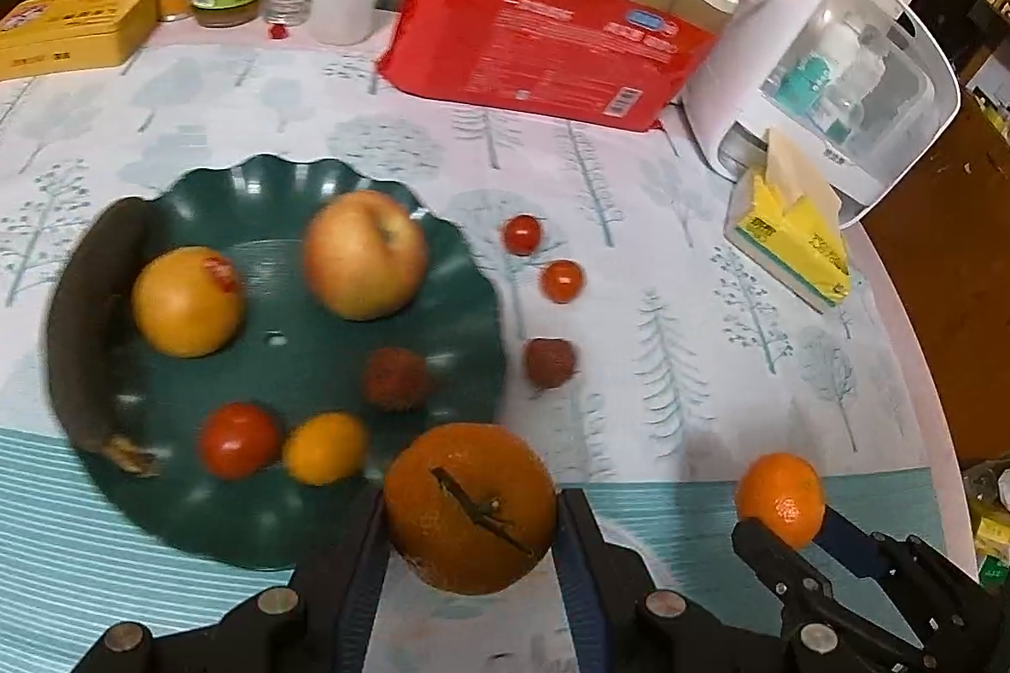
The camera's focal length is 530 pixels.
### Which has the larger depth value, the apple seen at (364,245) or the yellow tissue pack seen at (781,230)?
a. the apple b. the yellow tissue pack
b

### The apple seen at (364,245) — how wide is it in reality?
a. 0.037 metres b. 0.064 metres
b

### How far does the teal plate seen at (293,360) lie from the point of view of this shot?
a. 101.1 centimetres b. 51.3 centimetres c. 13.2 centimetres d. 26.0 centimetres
d

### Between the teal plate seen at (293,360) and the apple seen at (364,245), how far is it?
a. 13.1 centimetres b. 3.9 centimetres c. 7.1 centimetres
c

